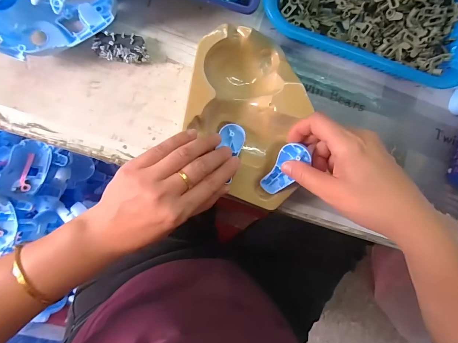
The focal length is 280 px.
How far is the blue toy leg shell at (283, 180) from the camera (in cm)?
29.2
